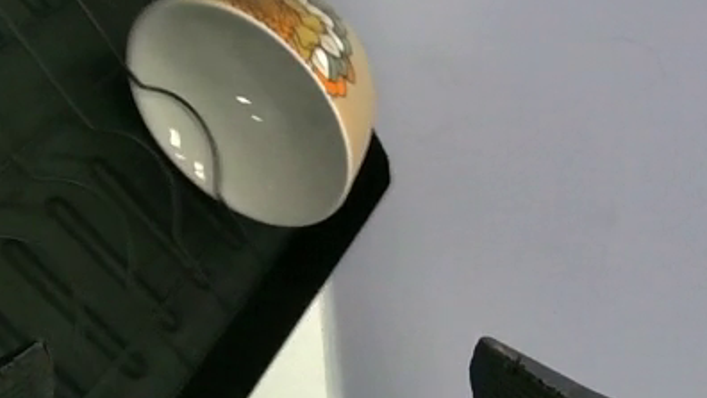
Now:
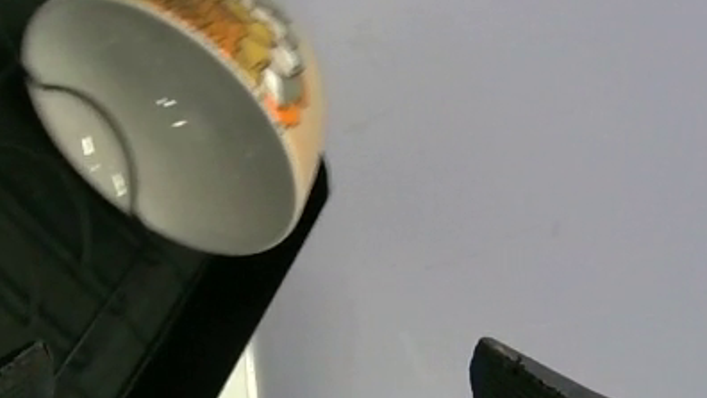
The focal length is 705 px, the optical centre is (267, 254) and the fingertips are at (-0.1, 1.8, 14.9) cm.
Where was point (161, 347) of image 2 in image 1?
[240, 311]
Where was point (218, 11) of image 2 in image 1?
[277, 6]
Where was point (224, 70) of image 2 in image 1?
[280, 47]
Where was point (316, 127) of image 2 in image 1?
[367, 104]
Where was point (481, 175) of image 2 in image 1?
[543, 171]
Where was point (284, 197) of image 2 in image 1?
[338, 164]
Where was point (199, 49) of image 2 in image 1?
[260, 34]
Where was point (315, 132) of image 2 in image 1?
[365, 109]
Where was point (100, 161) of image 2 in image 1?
[187, 150]
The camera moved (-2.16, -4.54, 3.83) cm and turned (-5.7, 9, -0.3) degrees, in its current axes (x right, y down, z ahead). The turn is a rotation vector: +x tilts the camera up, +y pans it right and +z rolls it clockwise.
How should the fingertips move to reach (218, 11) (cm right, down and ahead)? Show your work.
Match in image 1: (277, 6)
Lens distortion: small
With the camera's turn undone = (277, 6) rotated by (5.7, -9, 0.3) degrees = (165, -79)
Shift in y = -79 − 11 = -90 px
Pixels from centre = -79 − 254 = -333 px
Depth = (focal length × move down − pixels from centre × move ahead) / shift = (705 × (-4.54) − (-333) × 3.83) / (-90) = (-3200.7 − (-1275.39)) / (-90) = -1925.31 / (-90) = 21.4 cm
Right of the camera = (x − centre x) × depth / focal length = (218 − 267) × 21.4 / 705 = -1.5 cm
Down from the camera = (y − centre y) × depth / focal length = (11 − 254) × 21.4 / 705 = -7.4 cm
From the fingertips = (right, down, depth) − fingertips = (-1.5, -7.4, 21.4) − (-0.1, 1.8, 14.9) = (-1.4, -9.2, 6.5) cm
If I closed now, would that point be between the fingertips? no
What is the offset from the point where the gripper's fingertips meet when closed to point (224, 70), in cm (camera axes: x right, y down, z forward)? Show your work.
Match in image 1: (280, 47)
Lens distortion: small
With the camera's turn undone = (280, 47) rotated by (5.7, -9, 0.3) degrees = (168, -35)
Shift in y = -35 − 70 = -105 px
Pixels from centre = -35 − 254 = -289 px
Depth = (focal length × move down − pixels from centre × move ahead) / shift = (705 × (-4.54) − (-289) × 3.83) / (-105) = (-3200.7 − (-1106.87)) / (-105) = -2093.83 / (-105) = 19.9 cm
Right of the camera = (x − centre x) × depth / focal length = (224 − 267) × 19.9 / 705 = -1.2 cm
Down from the camera = (y − centre y) × depth / focal length = (70 − 254) × 19.9 / 705 = -5.2 cm
From the fingertips = (right, down, depth) − fingertips = (-1.2, -5.2, 19.9) − (-0.1, 1.8, 14.9) = (-1.1, -7.0, 5.0) cm
If I closed now, would that point be between the fingertips? no
